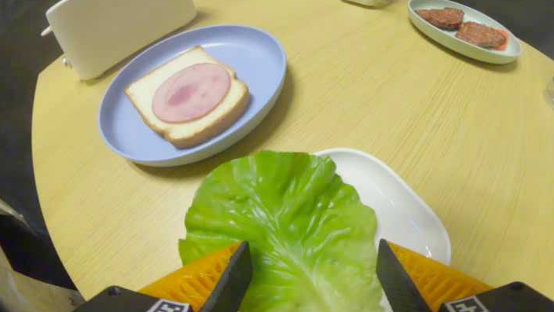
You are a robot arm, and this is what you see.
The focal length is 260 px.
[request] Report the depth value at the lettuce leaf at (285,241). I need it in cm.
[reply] 14.5
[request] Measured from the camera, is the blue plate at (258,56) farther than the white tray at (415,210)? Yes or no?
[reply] Yes.
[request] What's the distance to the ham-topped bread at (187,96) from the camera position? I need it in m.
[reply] 0.222
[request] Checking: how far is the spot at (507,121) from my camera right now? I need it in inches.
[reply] 7.7
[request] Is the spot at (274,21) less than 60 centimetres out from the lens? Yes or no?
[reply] Yes.
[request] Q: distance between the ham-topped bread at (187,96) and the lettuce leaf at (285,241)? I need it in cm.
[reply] 16.7
